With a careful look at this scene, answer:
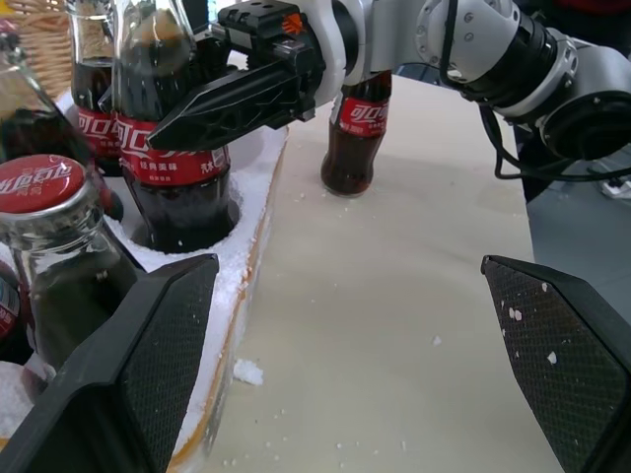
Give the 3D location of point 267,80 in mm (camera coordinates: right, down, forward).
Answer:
(-22, -71, 175)

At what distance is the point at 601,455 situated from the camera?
0.06m

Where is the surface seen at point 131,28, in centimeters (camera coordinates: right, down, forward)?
(-7.6, -8.6, 15.8)

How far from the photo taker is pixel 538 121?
0.924ft

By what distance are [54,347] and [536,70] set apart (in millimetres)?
302

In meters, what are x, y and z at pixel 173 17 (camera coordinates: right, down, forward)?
(-0.060, -0.093, 0.162)

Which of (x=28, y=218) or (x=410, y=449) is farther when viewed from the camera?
(x=410, y=449)

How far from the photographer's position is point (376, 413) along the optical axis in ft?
0.83

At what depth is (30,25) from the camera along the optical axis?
1.221 feet

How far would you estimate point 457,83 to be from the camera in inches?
10.55

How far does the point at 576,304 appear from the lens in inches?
2.71

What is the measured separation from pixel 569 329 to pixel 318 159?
400 millimetres

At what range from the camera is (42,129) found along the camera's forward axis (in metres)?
0.20

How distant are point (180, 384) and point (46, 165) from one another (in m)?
0.08

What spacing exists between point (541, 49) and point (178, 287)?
0.904 ft

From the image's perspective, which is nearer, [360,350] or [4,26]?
[4,26]

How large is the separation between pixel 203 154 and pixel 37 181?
0.08 meters

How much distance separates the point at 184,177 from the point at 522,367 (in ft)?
0.52

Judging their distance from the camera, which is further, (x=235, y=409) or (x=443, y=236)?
(x=443, y=236)

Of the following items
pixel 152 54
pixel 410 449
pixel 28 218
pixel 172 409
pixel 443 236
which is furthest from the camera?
pixel 443 236

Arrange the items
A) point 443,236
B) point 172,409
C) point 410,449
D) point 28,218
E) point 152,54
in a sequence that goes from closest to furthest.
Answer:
point 172,409
point 28,218
point 152,54
point 410,449
point 443,236

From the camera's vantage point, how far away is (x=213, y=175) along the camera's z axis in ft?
0.63

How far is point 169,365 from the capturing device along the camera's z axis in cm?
7.2
